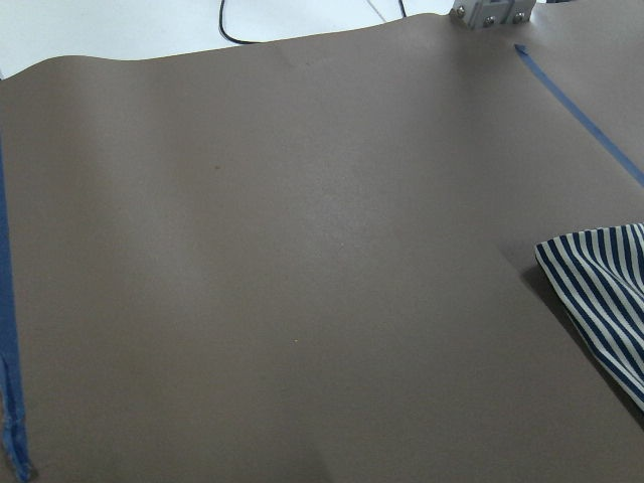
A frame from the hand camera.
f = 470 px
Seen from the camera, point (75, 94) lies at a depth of 31 centimeters.
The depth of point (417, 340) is 24 centimeters.
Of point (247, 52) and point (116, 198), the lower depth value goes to point (116, 198).
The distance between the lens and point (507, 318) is 25 centimeters.
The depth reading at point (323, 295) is 25 centimeters.
